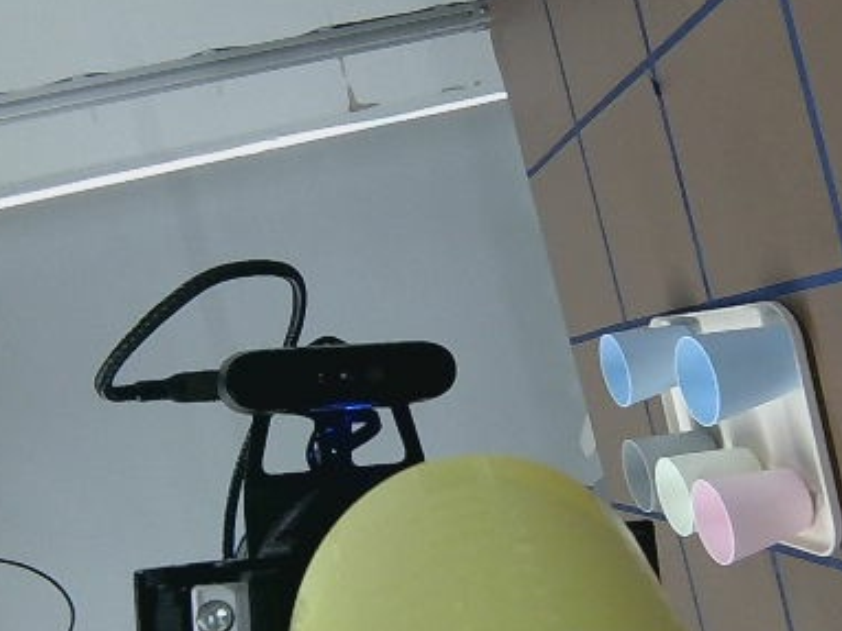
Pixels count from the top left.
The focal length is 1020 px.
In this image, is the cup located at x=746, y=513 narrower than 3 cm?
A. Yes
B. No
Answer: B.
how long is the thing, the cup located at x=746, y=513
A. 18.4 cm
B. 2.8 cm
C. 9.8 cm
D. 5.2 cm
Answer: C.
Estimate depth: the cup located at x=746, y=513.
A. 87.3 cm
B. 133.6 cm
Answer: A.
